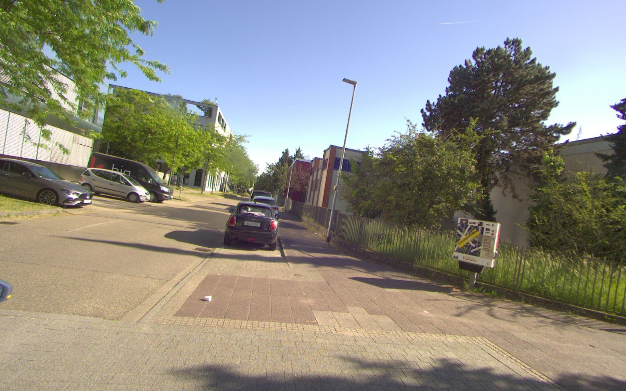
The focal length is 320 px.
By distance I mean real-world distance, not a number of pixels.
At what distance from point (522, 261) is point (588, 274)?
121 cm

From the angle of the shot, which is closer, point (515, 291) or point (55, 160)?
point (515, 291)

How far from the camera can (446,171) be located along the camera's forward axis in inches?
507

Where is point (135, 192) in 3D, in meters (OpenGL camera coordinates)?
(-10.79, 0.69, -19.44)

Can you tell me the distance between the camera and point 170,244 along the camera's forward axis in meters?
9.07

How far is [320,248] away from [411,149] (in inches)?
225

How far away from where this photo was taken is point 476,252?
777 cm

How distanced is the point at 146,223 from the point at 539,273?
501 inches

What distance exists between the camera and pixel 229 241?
10135 millimetres

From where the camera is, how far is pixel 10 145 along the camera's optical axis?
57.4ft

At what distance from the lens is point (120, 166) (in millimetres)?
21565

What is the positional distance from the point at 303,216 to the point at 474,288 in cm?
1899

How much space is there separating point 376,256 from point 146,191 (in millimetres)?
16468

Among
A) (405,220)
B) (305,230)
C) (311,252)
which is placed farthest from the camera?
(305,230)

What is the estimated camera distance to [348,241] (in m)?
12.4

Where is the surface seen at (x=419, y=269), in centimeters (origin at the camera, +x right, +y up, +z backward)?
(297, -179, -909)

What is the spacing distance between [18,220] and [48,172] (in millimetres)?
5189

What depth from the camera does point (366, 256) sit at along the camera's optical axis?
10.9 metres

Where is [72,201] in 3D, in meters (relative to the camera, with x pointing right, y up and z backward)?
(-9.30, 0.09, -12.38)

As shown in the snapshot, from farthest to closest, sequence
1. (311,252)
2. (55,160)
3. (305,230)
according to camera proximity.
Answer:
(55,160)
(305,230)
(311,252)

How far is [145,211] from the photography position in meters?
16.0

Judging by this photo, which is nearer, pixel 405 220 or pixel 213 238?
pixel 213 238

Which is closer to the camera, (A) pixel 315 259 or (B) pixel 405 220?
(A) pixel 315 259
